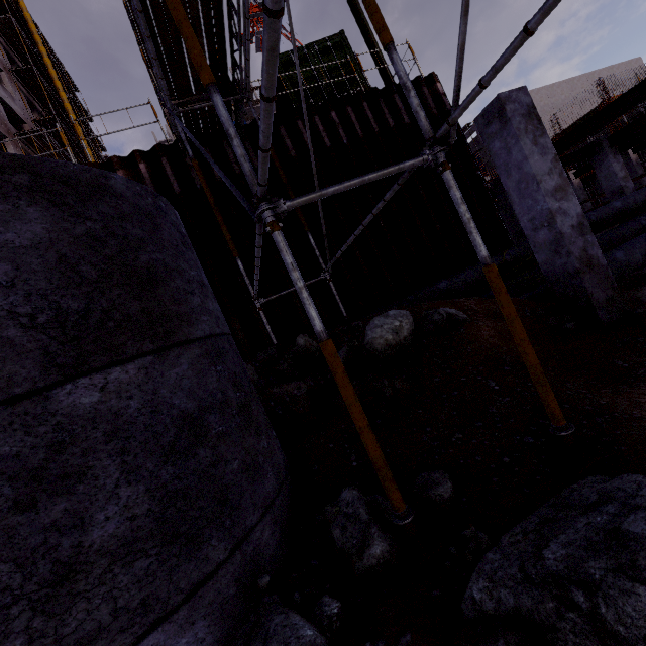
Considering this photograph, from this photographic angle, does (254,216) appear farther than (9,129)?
No

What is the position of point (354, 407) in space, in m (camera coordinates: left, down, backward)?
(-0.22, 0.58, -2.23)

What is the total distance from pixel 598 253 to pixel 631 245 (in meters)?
3.44

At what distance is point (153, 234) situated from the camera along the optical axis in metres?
2.75

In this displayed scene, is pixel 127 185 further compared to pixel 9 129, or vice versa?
pixel 9 129

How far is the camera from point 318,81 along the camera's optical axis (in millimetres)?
9867

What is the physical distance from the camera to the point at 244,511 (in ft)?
7.98

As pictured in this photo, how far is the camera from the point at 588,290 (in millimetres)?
5215

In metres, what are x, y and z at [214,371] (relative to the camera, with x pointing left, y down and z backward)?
(0.92, 0.41, -2.73)

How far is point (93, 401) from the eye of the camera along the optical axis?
1959 mm

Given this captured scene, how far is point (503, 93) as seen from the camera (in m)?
5.25

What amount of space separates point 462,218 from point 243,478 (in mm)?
2721

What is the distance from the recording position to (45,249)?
2029mm

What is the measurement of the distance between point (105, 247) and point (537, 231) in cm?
627

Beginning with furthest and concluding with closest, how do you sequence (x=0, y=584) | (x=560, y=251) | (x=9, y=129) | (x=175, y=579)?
(x=9, y=129), (x=560, y=251), (x=175, y=579), (x=0, y=584)

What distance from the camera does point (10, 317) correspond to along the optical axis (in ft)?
6.04

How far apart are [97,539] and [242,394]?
1415 millimetres

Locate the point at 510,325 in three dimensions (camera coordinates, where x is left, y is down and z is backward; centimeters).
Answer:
(-152, 2, -262)

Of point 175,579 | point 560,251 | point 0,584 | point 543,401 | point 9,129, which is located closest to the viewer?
point 0,584

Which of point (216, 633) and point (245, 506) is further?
point (245, 506)

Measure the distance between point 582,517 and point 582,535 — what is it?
0.39ft

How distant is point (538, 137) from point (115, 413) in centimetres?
688

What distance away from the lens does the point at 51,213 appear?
6.95 feet
